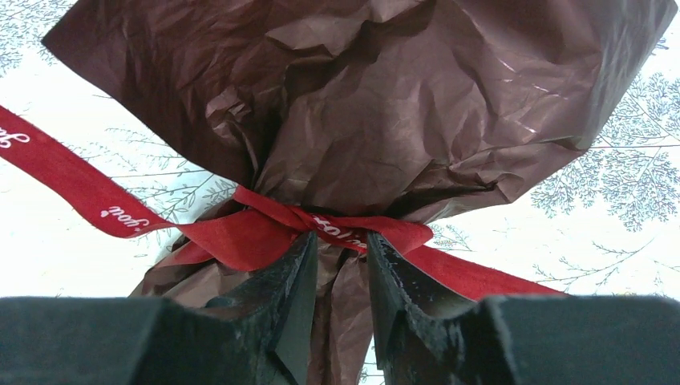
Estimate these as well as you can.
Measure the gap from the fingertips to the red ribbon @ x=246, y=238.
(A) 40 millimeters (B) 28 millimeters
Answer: A
